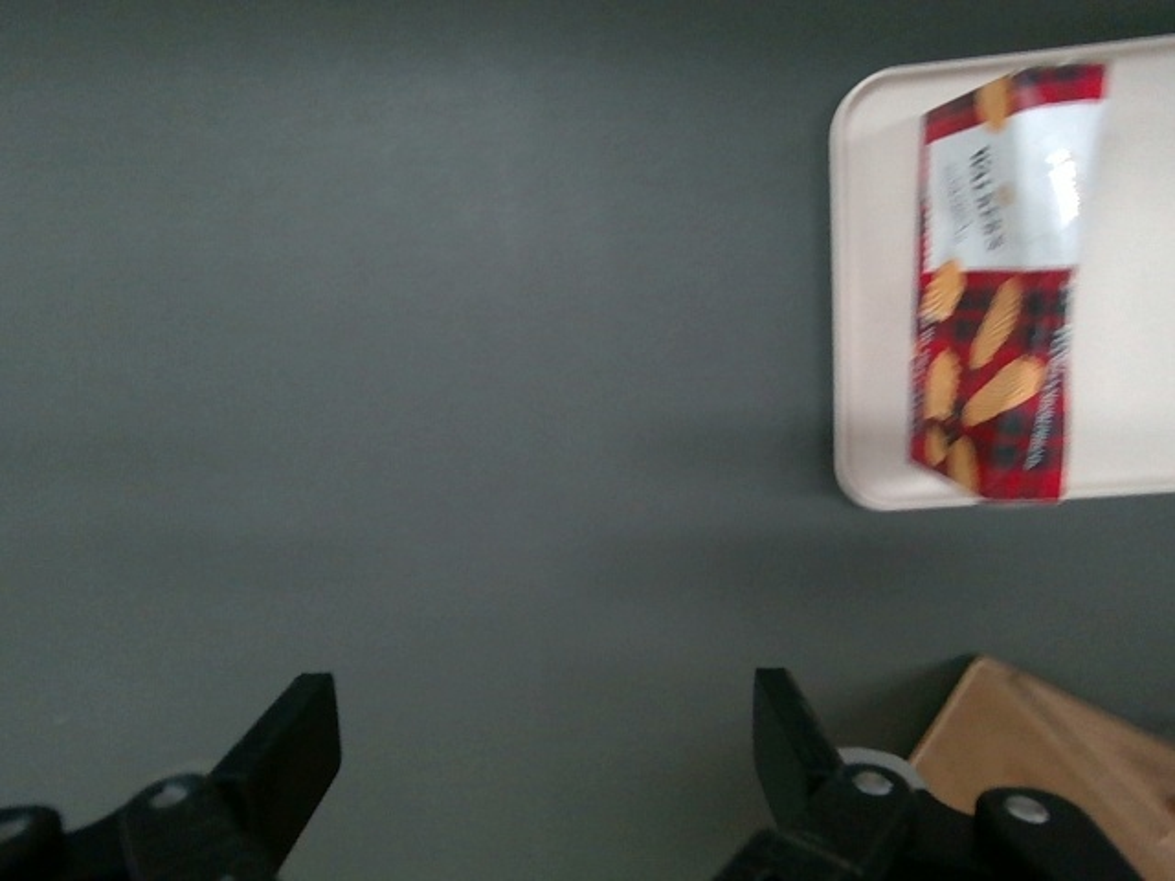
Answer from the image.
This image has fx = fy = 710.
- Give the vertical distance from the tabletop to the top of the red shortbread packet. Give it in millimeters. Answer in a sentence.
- It reaches 104 mm.
